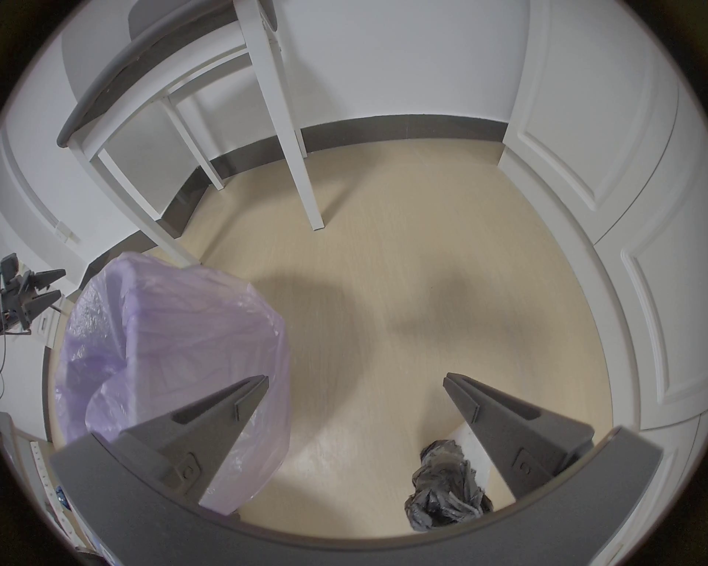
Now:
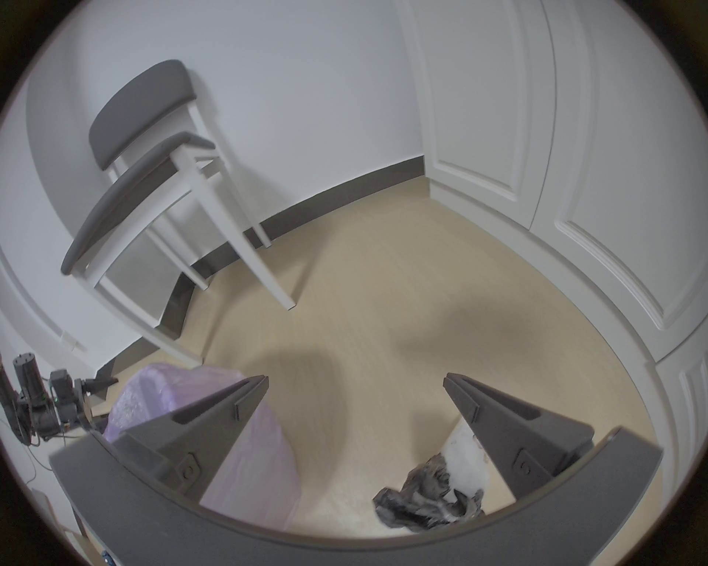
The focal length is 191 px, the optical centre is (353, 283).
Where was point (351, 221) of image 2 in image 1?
[406, 158]
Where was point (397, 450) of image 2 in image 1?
[404, 421]
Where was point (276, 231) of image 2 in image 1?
[316, 144]
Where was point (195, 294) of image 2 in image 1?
[208, 193]
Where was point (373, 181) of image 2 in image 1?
[440, 126]
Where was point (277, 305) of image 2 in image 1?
[301, 222]
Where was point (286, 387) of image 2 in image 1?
[293, 318]
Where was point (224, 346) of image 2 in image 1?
[229, 255]
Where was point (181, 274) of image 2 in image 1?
[198, 168]
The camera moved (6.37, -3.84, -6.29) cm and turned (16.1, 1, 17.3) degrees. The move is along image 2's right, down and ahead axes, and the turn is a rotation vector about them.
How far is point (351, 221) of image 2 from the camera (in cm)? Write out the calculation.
Match in image 1: (406, 158)
Lens distortion: too large to triangulate
Depth ≈ 68.0 cm
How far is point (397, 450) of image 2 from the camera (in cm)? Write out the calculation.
Match in image 1: (404, 421)
Lens distortion: too large to triangulate
Depth ≈ 23.5 cm
